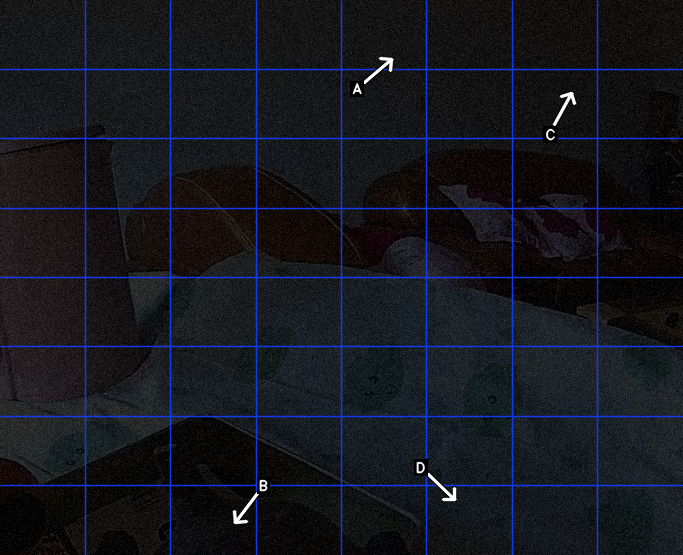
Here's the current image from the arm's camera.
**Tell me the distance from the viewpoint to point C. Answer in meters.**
3.51

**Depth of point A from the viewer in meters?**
2.81

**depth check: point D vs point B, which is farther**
point D

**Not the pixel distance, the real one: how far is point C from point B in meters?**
4.02

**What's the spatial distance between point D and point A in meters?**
2.84

